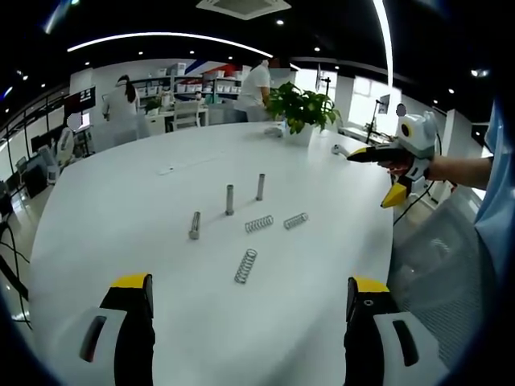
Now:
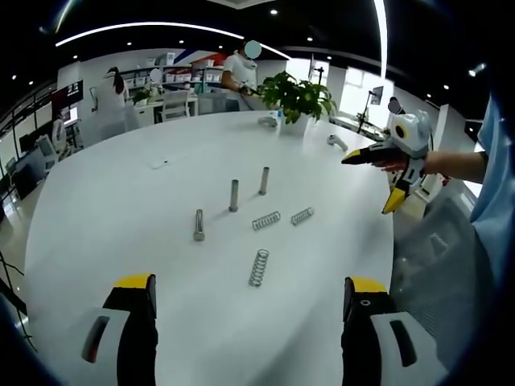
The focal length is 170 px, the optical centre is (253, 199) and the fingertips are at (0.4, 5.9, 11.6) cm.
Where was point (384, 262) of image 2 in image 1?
[380, 264]
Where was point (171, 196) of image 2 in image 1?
[173, 200]
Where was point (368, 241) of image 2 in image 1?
[364, 246]
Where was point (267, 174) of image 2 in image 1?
[263, 180]
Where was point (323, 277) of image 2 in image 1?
[312, 279]
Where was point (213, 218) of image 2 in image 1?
[209, 220]
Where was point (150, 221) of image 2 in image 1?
[151, 221]
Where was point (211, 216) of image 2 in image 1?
[208, 219]
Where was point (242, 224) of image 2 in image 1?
[236, 227]
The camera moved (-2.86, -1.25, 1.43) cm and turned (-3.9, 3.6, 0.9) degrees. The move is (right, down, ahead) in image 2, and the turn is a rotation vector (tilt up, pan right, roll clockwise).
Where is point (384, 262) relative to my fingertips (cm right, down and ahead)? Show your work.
Same point in image 1: (380, 264)
Lens distortion: too large to triangulate
Depth ≈ 22.3 cm
Right of the camera ≈ 23.5 cm
Down from the camera ≈ 11.3 cm
From the fingertips = (right, down, depth) - fingertips = (23.5, 11.3, 22.3) - (0.4, 5.9, 11.6) = (23.1, 5.4, 10.7) cm
If I closed now, would that point be between the fingertips? no
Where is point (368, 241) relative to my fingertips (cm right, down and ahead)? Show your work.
Same point in image 1: (364, 246)
Lens distortion: too large to triangulate
Depth ≈ 26.4 cm
Right of the camera ≈ 22.1 cm
Down from the camera ≈ 8.0 cm
From the fingertips = (right, down, depth) - fingertips = (22.1, 8.0, 26.4) - (0.4, 5.9, 11.6) = (21.7, 2.1, 14.8) cm
If I closed now, would that point be between the fingertips? no
